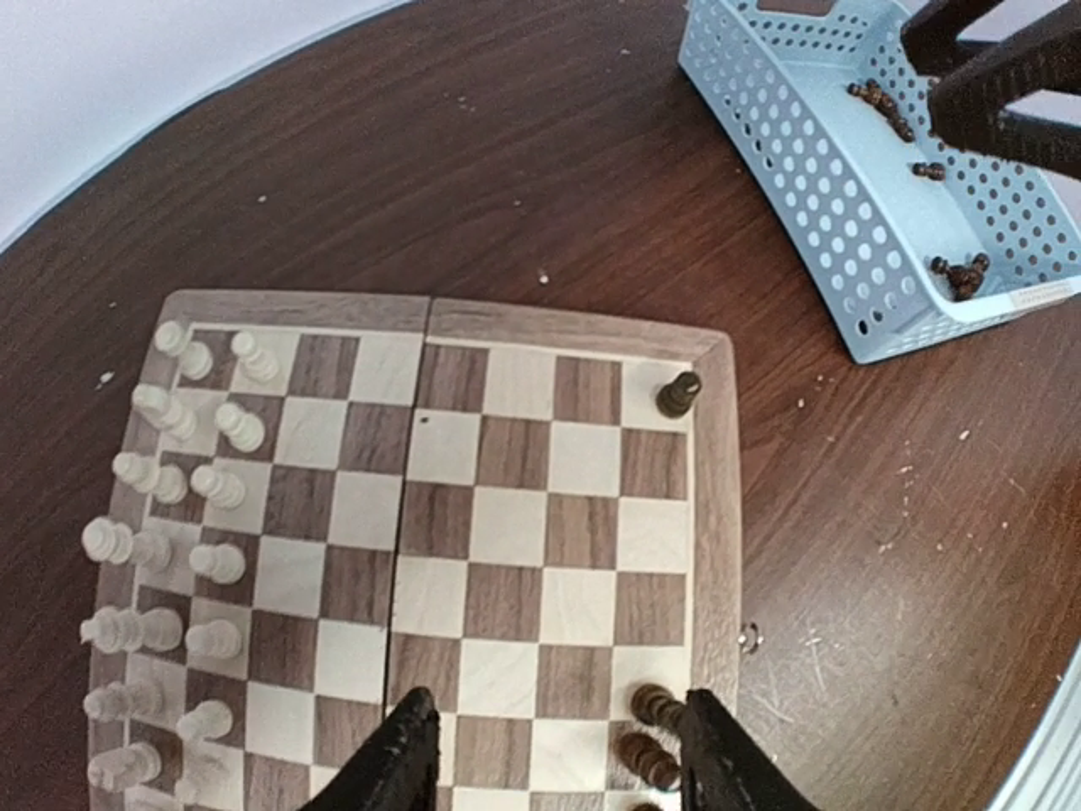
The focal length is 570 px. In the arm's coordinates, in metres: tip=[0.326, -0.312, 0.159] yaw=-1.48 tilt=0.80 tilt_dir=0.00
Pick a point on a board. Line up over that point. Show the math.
Board: pixel (509, 526)
Spot straight below the gripper: (531, 672)
Gap right in the picture ≈ -0.010 m
Gap up in the picture ≈ 0.058 m
Picture right, in the arm's axes = (cos(yaw), sin(yaw)) = (cos(-1.48), sin(-1.48)) = (0.091, -0.996)
Picture up, in the arm's axes = (-sin(yaw), cos(yaw)) = (0.996, 0.091)
Move = gap right × picture right + gap up × picture up = -0.010 × (0.091, -0.996) + 0.058 × (0.996, 0.091) = (0.057, 0.015) m
Target = tip + move = (0.326, -0.312) + (0.057, 0.015) = (0.383, -0.297) m
Distance to move = √(0.057² + 0.015²) = 0.059 m
Lined up before the move (within 0.02 m)? 0.059 ≥ 0.02, so no
